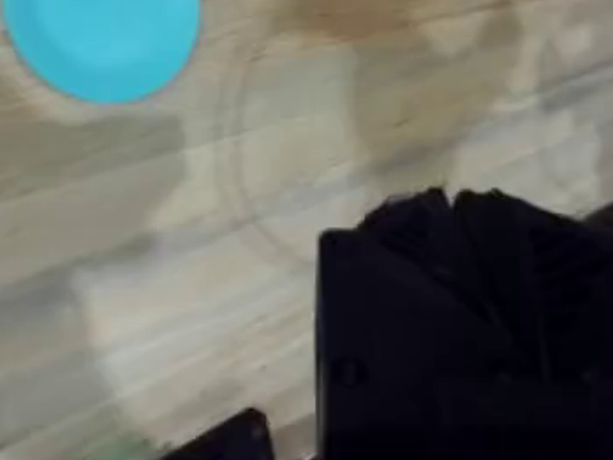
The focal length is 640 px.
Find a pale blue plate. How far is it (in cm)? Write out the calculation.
Position in the image: (103, 7)
Endpoints: (2, 0), (199, 0)
Size in pixels = 199 − 2 = 197 px
True size ≈ 11.4 cm
Distance from the camera = focal length × true size / size in pixels = 640 × 11.4 / 197 = 37.0 cm
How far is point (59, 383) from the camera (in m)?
0.385
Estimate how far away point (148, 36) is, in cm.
39.3
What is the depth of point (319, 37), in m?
0.473
